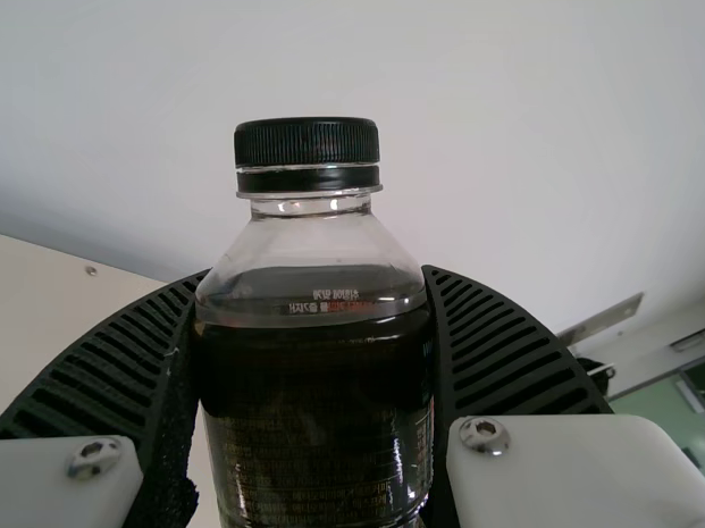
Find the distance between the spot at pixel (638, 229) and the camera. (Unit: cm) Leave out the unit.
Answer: 105.6
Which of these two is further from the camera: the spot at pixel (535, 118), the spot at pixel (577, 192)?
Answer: spot at pixel (577, 192)
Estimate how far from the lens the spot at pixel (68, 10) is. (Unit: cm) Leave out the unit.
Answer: 42.7
